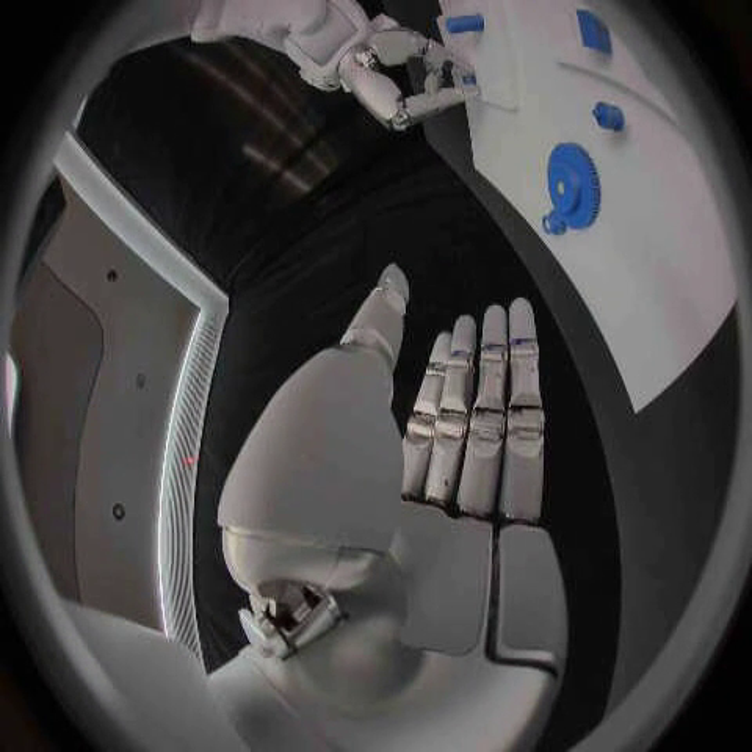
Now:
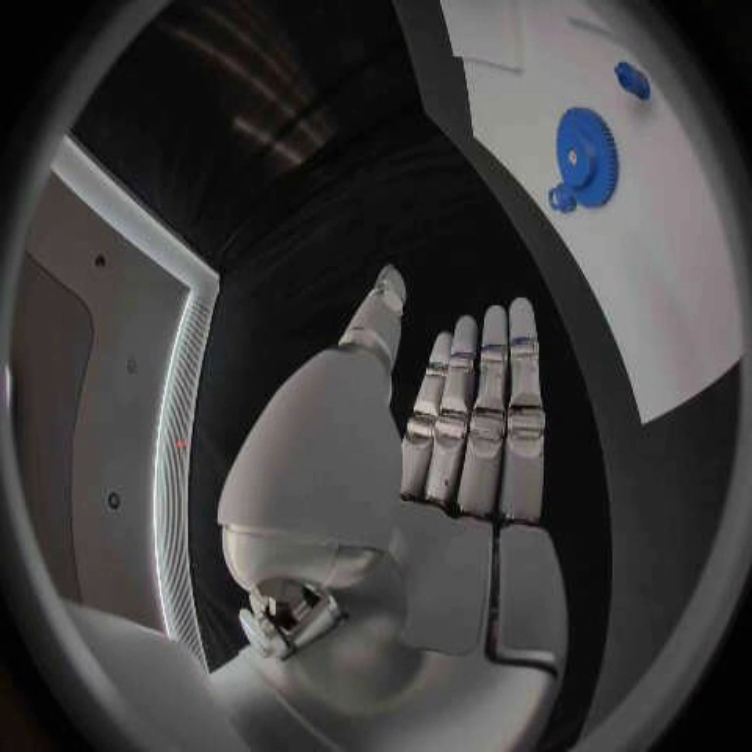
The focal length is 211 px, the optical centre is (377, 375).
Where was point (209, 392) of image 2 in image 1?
[217, 410]
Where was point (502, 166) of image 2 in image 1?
[499, 194]
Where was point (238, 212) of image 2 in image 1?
[249, 236]
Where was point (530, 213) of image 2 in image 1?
[525, 236]
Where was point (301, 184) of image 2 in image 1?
[309, 210]
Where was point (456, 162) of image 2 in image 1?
[457, 187]
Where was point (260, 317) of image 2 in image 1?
[270, 338]
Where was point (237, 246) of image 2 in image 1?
[246, 269]
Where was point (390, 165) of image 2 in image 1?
[395, 192]
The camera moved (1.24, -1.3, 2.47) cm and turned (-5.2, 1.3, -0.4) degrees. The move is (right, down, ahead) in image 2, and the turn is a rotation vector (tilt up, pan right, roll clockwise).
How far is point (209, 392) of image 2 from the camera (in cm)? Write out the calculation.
Same point in image 1: (217, 410)
Lens distortion: too large to triangulate
Estimated depth ≈ 111.8 cm
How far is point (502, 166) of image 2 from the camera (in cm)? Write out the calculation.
Same point in image 1: (499, 194)
Lens distortion: too large to triangulate
Estimated depth ≈ 22.2 cm
